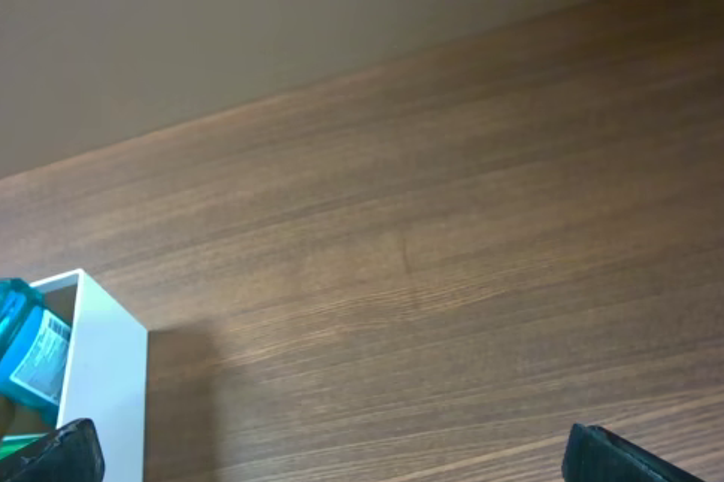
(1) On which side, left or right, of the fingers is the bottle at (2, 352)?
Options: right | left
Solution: left
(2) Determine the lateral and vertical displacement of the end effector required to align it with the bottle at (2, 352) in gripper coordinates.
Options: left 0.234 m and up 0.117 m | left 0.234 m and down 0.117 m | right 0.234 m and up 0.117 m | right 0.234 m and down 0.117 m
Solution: left 0.234 m and down 0.117 m
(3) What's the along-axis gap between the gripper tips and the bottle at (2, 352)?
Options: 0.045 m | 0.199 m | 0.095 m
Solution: 0.199 m
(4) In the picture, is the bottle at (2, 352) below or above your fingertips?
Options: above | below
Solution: above
